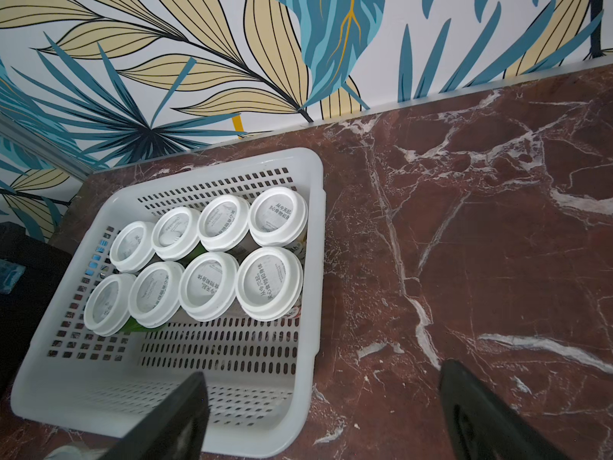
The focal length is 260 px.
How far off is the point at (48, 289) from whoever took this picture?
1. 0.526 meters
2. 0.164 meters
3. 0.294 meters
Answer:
1.
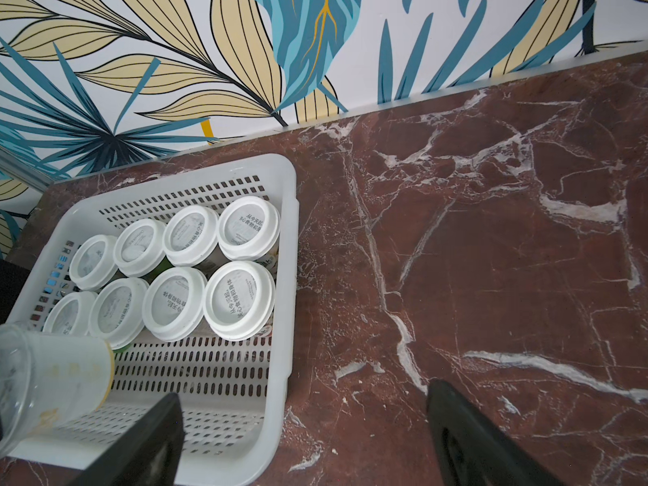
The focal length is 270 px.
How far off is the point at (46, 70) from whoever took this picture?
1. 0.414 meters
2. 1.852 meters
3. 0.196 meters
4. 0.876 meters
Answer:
1.
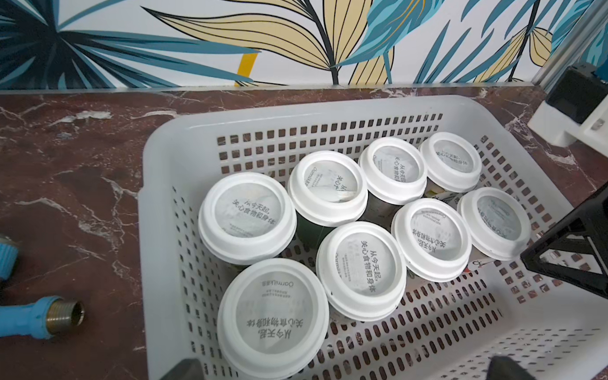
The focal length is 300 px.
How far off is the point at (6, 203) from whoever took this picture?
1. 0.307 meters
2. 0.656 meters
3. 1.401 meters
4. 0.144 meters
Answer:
1.
